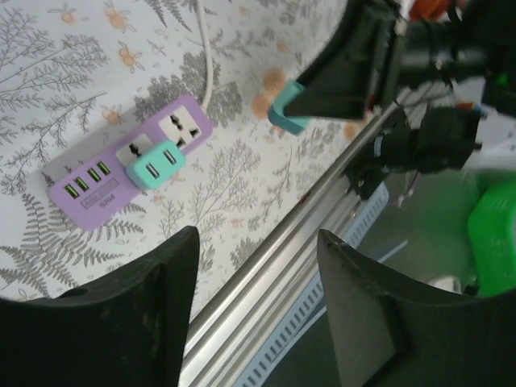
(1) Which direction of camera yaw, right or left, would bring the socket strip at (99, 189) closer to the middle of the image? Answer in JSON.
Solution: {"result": "left"}
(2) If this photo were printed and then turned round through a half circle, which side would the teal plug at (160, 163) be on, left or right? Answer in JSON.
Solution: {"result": "right"}
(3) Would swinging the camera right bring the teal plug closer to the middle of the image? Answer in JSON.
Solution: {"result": "no"}
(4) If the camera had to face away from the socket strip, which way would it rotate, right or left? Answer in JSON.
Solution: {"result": "right"}
